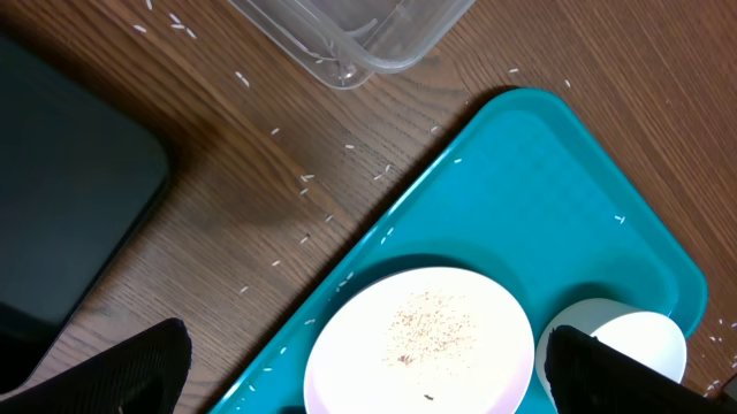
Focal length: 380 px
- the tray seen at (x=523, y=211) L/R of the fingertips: right
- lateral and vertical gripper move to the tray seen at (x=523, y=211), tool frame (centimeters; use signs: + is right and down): [12.2, 6.0]
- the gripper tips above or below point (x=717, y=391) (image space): above
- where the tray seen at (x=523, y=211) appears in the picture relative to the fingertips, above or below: above
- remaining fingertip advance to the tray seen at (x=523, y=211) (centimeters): 19.5
